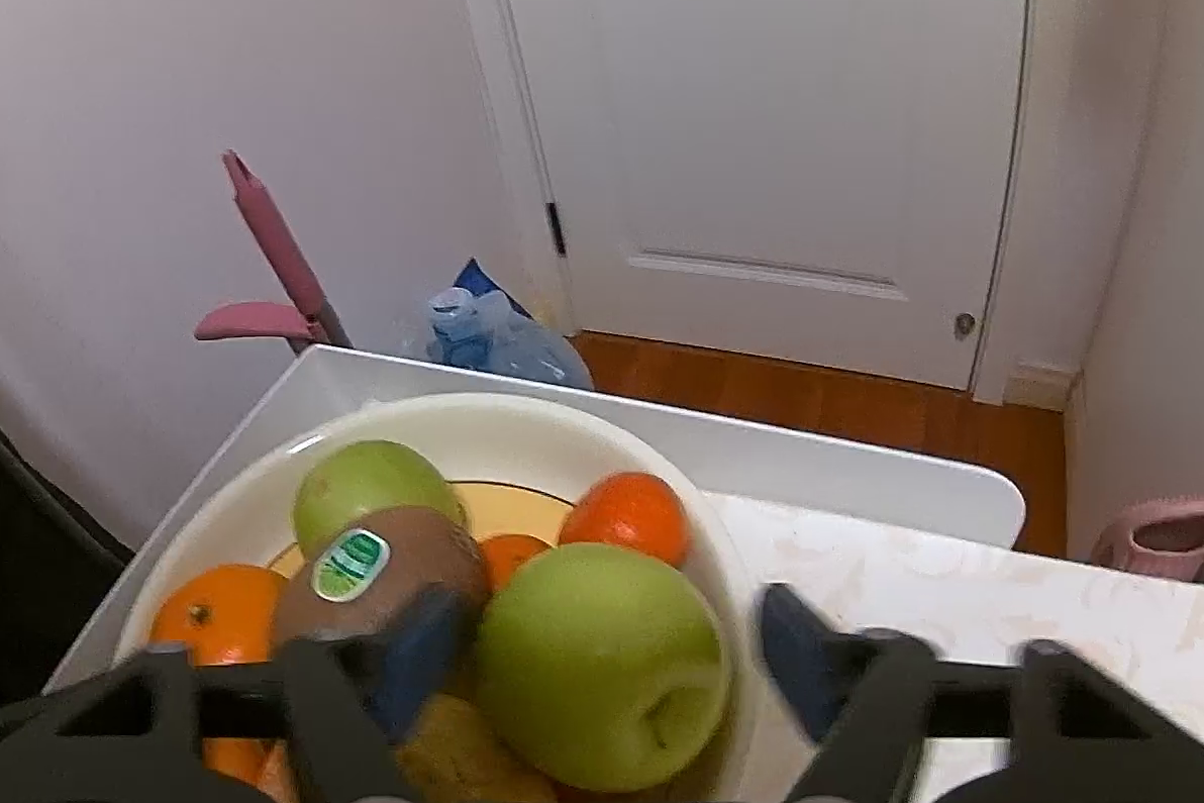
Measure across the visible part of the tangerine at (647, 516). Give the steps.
Real size ≈ 3.1 cm
Edges: (577, 503), (688, 525)
Apparent size = √((688 − 577)² + (525 − 503)²) = 113 px
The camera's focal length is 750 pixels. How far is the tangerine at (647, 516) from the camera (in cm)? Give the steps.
Depth = focal length × real size / apparent size = 750 × 3.1 / 113 = 20.6 cm
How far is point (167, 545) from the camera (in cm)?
23.1
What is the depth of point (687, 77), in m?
1.025
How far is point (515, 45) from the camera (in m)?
1.079
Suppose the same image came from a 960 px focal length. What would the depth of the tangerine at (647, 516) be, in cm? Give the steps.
Depth = focal length × real size / apparent size = 960 × 3.1 / 113 = 26.3 cm
